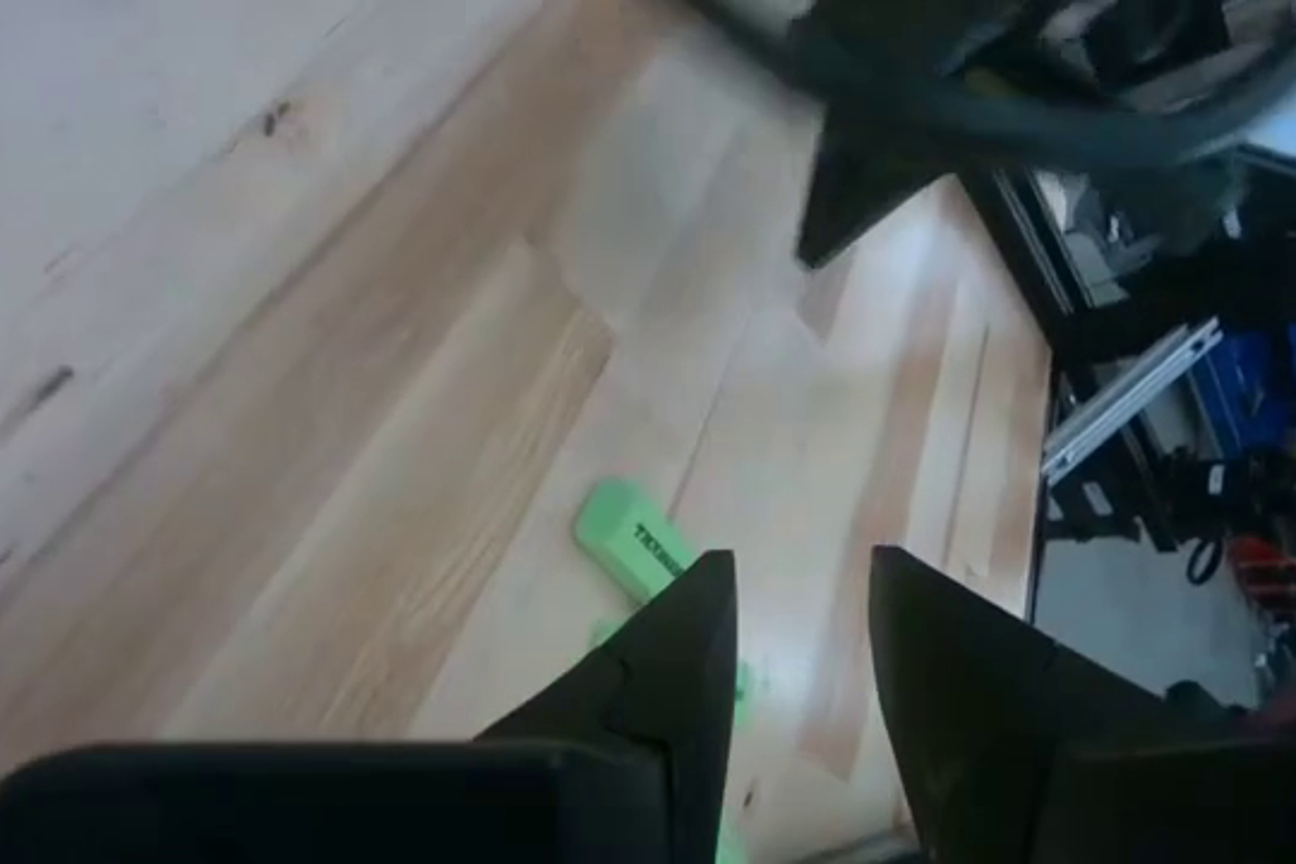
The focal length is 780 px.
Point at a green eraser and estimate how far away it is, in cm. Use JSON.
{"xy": [630, 541], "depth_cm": 23.2}
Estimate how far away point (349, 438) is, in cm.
17.7
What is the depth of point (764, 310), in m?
0.31
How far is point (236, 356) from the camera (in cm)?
16.1
